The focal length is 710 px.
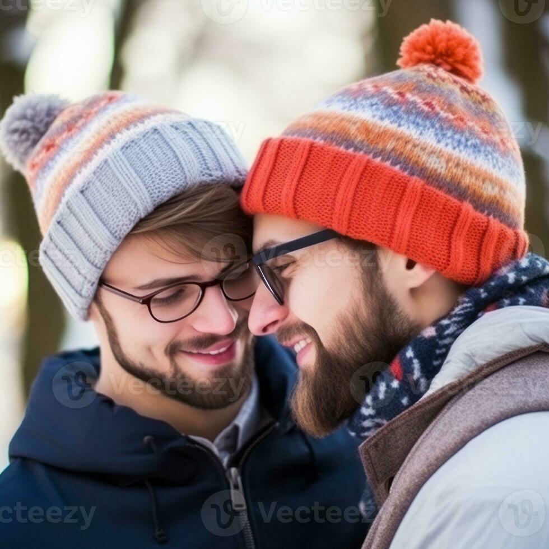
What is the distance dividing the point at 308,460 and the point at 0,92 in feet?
10.8

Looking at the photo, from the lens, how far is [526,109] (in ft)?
14.2

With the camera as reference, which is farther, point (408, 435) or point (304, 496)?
point (304, 496)

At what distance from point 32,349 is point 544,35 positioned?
156 inches

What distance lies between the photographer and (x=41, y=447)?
8.04 ft

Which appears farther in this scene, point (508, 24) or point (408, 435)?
point (508, 24)

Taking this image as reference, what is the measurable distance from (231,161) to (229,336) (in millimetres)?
669

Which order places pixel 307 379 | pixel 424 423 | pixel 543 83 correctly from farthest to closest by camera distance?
pixel 543 83 → pixel 307 379 → pixel 424 423

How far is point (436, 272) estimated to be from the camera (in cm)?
221

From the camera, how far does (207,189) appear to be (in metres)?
2.61

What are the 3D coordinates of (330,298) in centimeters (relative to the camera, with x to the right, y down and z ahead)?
(18, 8, 235)

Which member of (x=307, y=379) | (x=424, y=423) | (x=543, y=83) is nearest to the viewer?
(x=424, y=423)

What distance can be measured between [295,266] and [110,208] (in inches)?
27.3

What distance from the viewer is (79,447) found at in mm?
2402

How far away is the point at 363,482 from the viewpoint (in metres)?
2.83

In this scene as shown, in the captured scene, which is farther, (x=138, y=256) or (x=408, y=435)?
(x=138, y=256)

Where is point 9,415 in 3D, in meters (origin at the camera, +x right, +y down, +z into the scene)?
(-2.00, 1.07, 5.39)

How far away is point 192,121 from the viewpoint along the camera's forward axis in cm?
271

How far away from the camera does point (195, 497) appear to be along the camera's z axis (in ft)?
8.09

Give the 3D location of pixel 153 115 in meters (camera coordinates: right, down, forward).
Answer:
(-0.46, -0.60, 2.69)

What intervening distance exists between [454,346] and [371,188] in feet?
1.76

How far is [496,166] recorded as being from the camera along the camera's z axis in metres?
2.19

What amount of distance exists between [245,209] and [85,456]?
992mm
